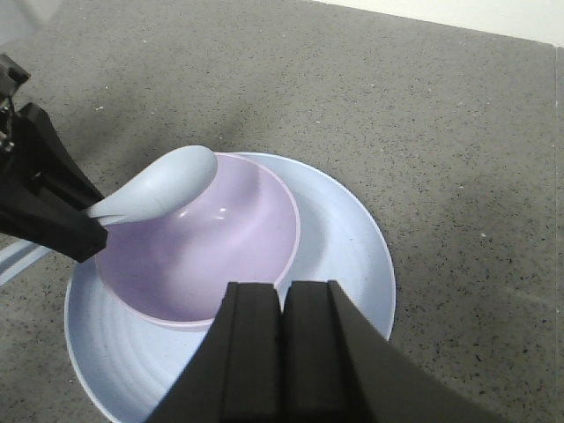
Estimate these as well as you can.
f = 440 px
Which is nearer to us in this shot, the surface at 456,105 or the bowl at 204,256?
The bowl at 204,256.
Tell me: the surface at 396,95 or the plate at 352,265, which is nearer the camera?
The plate at 352,265.
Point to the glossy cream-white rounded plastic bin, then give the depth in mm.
Not visible.
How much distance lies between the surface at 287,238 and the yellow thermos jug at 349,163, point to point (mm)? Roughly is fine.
Not in view.
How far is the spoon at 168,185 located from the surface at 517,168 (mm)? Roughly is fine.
314 mm.
